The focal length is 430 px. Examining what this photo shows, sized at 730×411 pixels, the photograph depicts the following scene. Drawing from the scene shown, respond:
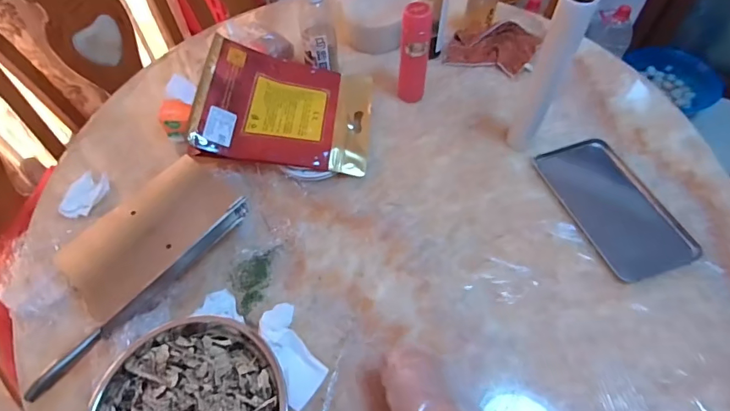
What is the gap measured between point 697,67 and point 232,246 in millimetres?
2271

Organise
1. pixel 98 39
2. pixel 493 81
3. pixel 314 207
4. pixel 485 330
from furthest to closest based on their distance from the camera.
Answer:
pixel 98 39, pixel 493 81, pixel 314 207, pixel 485 330

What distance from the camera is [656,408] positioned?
2.025 feet

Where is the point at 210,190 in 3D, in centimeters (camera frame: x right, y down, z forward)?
(-28.6, -2.8, 77.9)

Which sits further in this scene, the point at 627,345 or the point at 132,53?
the point at 132,53

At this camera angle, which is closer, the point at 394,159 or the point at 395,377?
the point at 395,377

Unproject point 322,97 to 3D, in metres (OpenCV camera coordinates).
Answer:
(-0.089, -0.222, 0.871)

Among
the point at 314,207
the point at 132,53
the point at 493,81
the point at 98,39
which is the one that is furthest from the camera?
the point at 132,53

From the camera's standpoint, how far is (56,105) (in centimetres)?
103.6

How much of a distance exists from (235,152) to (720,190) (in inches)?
34.12

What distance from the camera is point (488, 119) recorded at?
89.6 centimetres

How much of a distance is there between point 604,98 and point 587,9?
0.375 m

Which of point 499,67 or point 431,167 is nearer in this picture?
point 431,167

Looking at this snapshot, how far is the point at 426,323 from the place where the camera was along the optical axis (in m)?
0.670

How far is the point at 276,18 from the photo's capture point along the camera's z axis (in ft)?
3.695

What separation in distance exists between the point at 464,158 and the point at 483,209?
0.384 feet

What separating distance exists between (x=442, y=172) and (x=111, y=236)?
586 mm

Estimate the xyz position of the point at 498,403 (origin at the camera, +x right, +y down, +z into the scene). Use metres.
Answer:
(0.178, 0.266, 0.608)

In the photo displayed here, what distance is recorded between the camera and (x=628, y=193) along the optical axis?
0.802 metres

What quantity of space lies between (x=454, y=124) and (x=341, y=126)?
237 mm

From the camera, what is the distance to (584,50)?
98.5 cm

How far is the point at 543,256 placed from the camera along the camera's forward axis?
73.0cm

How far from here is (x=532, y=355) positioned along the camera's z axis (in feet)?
2.146
